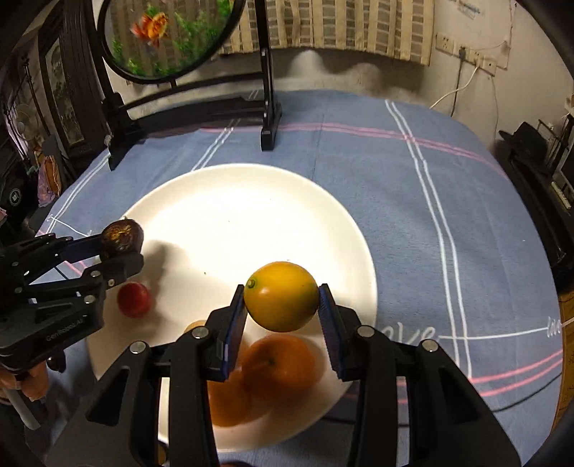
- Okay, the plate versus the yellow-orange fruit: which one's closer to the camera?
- the yellow-orange fruit
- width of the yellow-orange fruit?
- 1.4 in
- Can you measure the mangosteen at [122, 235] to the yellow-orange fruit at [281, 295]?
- 5.1 in
